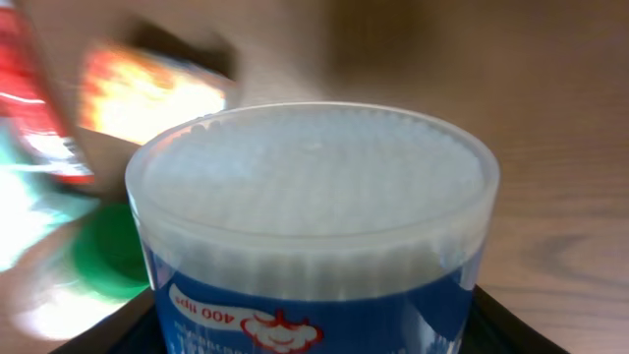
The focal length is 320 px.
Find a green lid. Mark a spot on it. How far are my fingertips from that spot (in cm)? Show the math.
Where the fingertips would meet: at (310, 292), depth ~ 9.5 cm
Green lid: at (105, 247), depth ~ 20.2 cm
Forward = object depth - fingertip depth = 20.2 - 9.5 = 10.7 cm
Right of the fingertips ~ -13.2 cm
Down from the fingertips ~ 1.1 cm
Straight-line distance = sqrt(forward**2 + right**2 + down**2) = sqrt(10.7**2 + (-13.2)**2 + 1.1**2) = 17.0 cm
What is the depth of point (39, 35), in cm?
19.8
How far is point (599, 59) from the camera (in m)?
0.18
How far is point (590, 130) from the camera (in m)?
0.20
